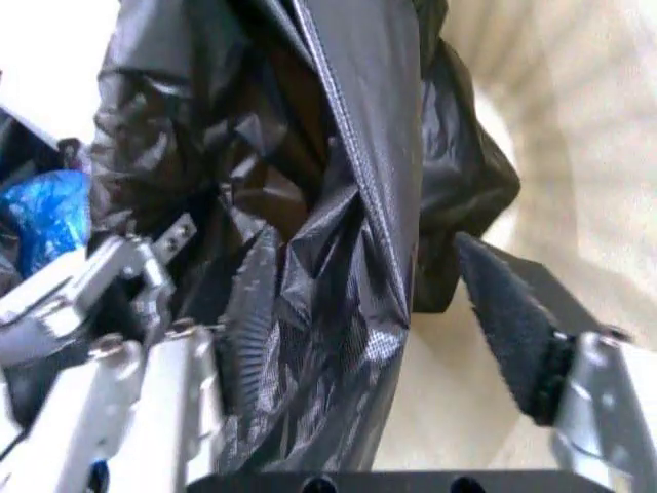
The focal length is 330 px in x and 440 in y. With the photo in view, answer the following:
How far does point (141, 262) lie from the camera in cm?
17.0

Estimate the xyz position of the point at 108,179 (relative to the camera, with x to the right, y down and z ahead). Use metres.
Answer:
(-0.107, -0.025, 0.164)

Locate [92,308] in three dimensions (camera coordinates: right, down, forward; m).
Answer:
(-0.102, 0.020, 0.147)

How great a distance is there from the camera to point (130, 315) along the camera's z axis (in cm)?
16.6

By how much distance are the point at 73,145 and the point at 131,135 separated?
56.1 cm

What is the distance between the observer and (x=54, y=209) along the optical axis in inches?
20.03

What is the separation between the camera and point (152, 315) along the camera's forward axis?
172 mm

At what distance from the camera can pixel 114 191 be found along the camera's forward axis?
16.5cm

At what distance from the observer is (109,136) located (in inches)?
6.43

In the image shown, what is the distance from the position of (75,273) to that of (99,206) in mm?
28

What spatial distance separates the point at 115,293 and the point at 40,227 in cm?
47.9

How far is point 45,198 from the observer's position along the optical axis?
0.52 meters

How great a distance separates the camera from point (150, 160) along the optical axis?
174 mm

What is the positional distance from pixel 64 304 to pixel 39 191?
1.702 feet

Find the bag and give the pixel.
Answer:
(329,258)
